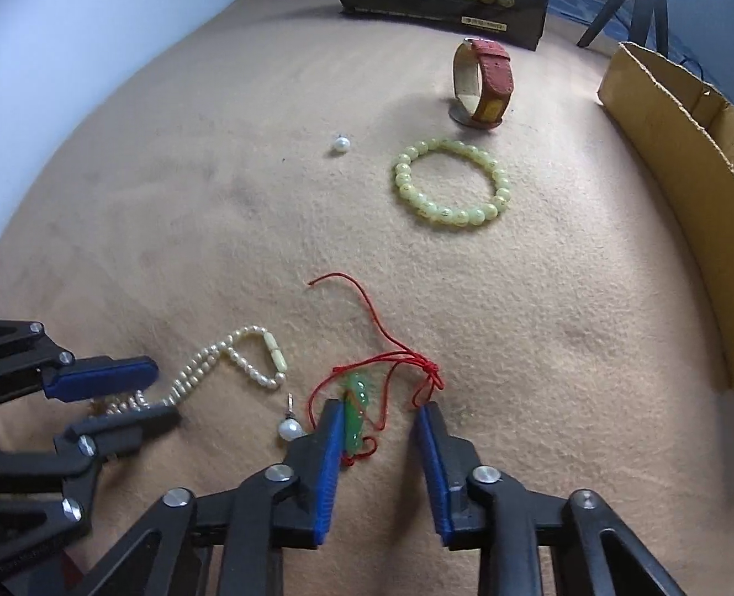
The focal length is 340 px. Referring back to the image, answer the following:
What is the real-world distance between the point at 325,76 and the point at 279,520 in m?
0.28

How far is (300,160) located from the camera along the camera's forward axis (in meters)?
0.18

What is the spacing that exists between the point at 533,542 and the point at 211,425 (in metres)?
0.12

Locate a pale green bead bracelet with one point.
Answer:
(450,218)

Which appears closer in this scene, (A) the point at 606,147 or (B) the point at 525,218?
(B) the point at 525,218

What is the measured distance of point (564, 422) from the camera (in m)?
0.11

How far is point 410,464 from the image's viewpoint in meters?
0.11

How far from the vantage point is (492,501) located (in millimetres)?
64

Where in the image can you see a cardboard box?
(732,202)

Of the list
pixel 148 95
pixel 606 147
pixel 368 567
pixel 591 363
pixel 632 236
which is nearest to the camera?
pixel 368 567

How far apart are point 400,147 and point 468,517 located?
0.18m

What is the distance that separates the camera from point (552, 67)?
22.9cm

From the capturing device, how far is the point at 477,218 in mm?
146

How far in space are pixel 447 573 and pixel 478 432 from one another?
56 millimetres

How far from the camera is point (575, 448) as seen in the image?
0.10 meters

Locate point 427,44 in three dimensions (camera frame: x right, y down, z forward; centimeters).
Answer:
(5.3, -23.5, 24.6)

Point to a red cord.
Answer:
[373,317]

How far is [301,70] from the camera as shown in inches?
9.27

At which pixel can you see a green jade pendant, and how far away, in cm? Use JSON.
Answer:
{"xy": [357, 411], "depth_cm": 12.0}

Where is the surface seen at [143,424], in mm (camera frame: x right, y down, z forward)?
(-96, 52, 114)

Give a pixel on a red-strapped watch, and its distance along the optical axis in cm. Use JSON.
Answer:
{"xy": [492, 81], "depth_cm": 14.4}

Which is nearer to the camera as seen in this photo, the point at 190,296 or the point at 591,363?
the point at 591,363
